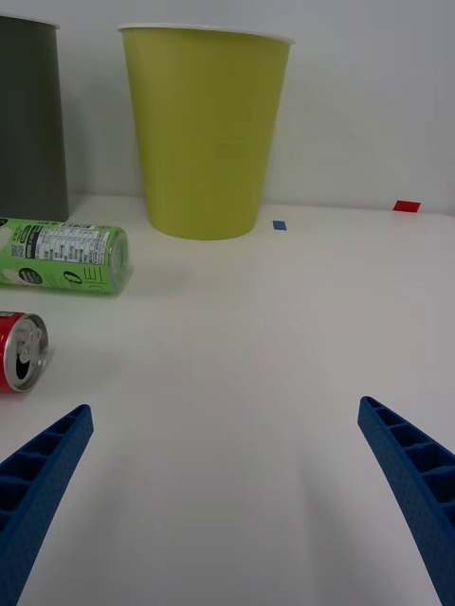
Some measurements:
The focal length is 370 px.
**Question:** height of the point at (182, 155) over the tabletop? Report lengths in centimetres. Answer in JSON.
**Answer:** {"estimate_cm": 10.7}

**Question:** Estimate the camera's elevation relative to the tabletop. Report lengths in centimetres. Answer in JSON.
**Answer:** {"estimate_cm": 19.7}

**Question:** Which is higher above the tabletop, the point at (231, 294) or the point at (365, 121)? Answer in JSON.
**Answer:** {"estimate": "point at (365, 121)"}

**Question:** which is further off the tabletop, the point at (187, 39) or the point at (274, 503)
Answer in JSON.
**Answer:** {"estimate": "point at (187, 39)"}

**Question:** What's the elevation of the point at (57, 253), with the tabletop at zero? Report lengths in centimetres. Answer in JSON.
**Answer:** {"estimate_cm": 4.8}

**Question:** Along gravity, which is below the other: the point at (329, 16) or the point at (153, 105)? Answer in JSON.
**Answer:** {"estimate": "point at (153, 105)"}

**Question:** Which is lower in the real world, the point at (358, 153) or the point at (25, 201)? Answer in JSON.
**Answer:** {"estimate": "point at (25, 201)"}

